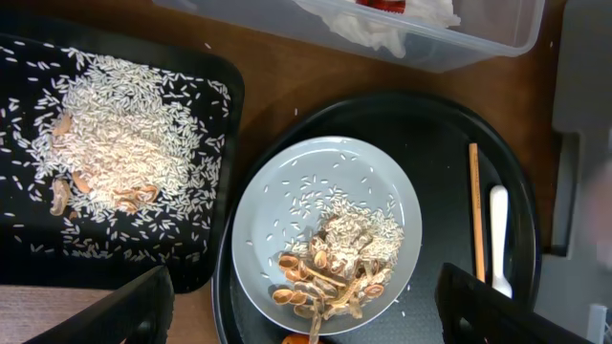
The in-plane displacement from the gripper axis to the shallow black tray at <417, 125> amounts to 12 centimetres to the right and 3 centimetres down.
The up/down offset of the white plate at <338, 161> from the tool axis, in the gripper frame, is 5 centimetres down.
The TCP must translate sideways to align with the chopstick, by 19 centimetres to the right.
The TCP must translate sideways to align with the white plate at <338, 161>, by 3 centimetres to the right.
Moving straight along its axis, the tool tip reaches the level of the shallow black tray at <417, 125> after 25 centimetres.
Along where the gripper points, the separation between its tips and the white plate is 21 centimetres.
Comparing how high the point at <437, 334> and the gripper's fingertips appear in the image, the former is lower.
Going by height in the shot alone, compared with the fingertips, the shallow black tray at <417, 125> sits higher.
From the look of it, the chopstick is 35 centimetres from the camera.
